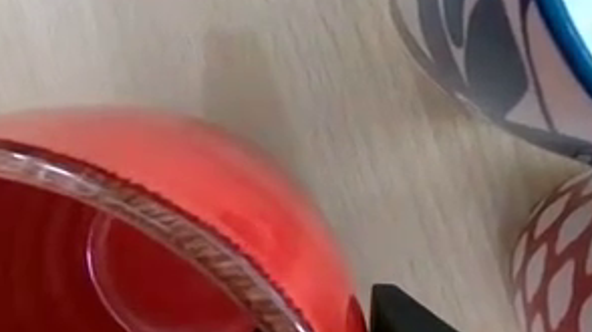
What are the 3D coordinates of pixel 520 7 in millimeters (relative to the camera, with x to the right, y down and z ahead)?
(25, -18, 75)

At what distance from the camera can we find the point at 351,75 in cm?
17.7

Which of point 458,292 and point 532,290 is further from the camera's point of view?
point 458,292

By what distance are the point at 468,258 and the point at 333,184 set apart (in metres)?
0.044

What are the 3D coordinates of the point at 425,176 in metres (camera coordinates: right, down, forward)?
(0.036, 0.003, 0.181)

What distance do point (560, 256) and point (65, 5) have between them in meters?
0.137

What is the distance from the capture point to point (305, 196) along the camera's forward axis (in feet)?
0.587

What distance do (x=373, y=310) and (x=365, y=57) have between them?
9.6cm

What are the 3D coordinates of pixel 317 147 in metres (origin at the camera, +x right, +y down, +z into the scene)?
(0.006, -0.005, 0.178)

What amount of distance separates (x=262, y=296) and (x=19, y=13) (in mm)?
133

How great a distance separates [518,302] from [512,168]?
3.8 centimetres

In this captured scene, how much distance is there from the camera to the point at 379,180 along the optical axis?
180 millimetres

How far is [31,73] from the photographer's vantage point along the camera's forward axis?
0.172m

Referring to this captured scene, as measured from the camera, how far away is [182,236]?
6.8 centimetres

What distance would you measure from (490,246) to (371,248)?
3.4cm

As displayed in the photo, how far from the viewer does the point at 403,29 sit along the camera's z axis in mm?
151

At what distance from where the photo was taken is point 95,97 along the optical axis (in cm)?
17.3

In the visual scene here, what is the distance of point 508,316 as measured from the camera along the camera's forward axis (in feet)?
0.617

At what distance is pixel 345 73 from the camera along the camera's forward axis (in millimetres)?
177

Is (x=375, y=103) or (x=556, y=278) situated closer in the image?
(x=556, y=278)
